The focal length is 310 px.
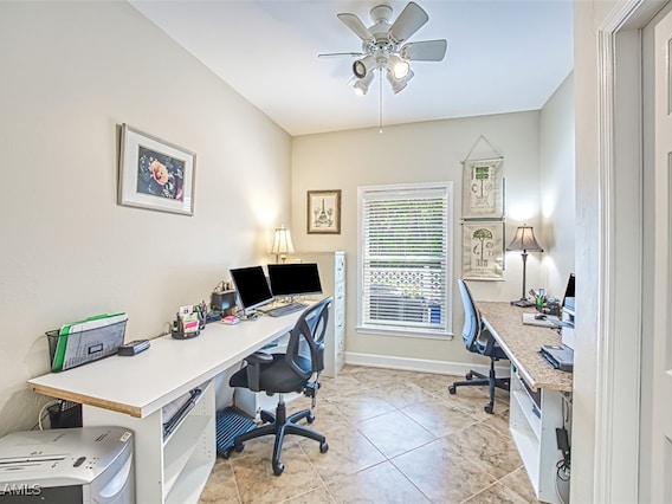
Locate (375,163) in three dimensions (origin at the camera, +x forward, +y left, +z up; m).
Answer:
(3.54, -0.45, 1.00)

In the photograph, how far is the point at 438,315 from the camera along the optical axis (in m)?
3.40

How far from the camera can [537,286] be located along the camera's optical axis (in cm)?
307

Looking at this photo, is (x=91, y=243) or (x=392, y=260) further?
(x=392, y=260)

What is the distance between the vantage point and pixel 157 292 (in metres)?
1.97

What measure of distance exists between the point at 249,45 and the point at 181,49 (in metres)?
0.46

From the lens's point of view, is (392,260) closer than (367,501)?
No

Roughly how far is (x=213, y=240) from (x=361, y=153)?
77.5 inches

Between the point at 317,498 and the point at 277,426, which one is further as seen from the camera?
the point at 277,426

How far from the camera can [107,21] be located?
64.8 inches

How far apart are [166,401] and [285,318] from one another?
1.27 m

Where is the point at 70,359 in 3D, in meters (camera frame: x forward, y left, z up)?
(1.41, 1.19, -0.48)

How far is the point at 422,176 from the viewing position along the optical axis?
3.40 meters

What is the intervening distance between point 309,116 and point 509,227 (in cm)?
235

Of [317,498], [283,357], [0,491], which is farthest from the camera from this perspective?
[283,357]

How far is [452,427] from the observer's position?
7.59 feet

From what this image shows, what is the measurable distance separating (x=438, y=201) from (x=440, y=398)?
1.95 m

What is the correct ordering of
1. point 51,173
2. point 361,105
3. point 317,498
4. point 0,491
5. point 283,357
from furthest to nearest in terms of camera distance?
point 361,105 > point 283,357 > point 317,498 > point 51,173 > point 0,491

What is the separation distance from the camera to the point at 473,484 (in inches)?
69.4

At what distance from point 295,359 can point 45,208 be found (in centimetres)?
144

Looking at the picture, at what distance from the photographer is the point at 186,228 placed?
221 cm

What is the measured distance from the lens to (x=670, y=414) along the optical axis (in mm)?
856

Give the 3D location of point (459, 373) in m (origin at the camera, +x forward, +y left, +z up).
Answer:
(3.28, -1.30, -1.27)
